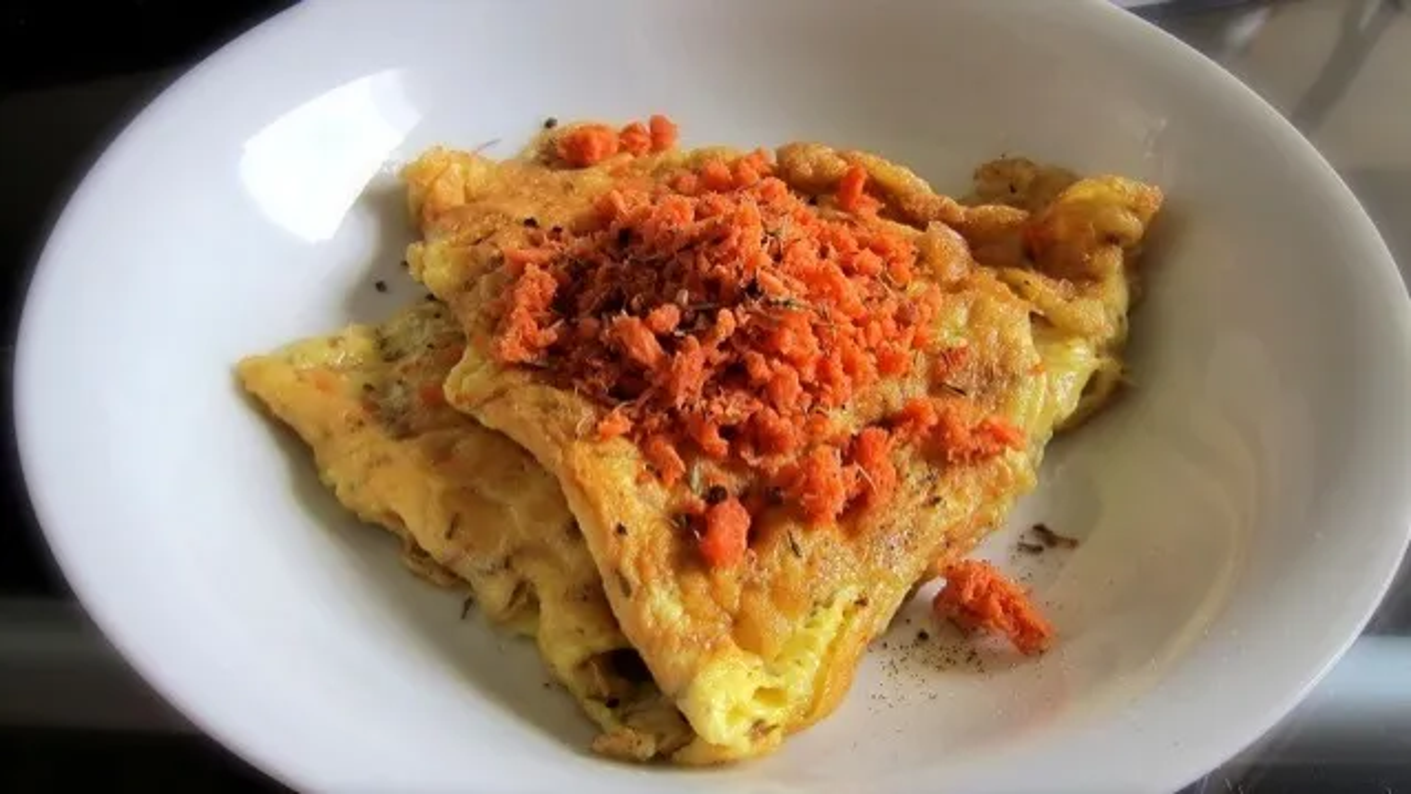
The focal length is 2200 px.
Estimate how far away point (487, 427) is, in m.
0.379
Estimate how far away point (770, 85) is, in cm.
45.5
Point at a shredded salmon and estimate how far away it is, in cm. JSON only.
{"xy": [735, 326], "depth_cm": 36.6}
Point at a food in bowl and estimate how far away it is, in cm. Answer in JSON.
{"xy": [719, 403], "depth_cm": 36.3}
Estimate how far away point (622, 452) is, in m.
0.360
